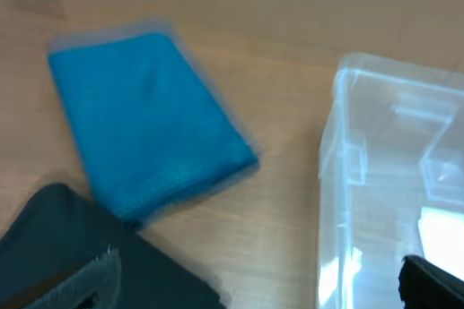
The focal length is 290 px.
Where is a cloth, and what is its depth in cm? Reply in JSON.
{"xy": [162, 144], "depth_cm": 37.4}
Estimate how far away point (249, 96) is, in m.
0.533
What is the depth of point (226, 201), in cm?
39.8
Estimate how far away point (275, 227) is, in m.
0.384
